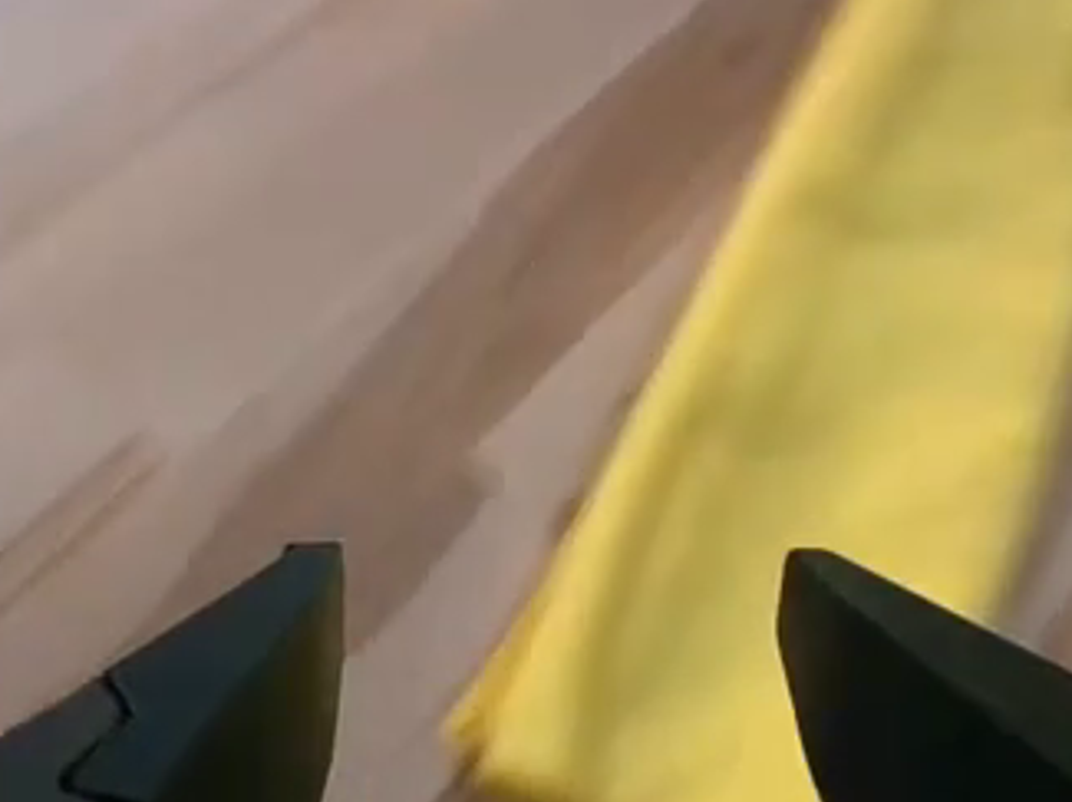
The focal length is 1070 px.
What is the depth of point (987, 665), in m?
0.08
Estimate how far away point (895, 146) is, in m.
0.28
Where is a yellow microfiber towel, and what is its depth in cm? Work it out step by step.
Position in the image: (849, 410)
Opposite edges: (692, 294), (1039, 478)
Apparent span = sqrt((1039 - 692)^2 + (478 - 294)^2) = 393 px
Physical span ≈ 9.4 cm
Distance from the camera = focal length * physical span / apparent span = 1070 * 9.4 / 393 = 25.6 cm
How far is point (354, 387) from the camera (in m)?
0.24
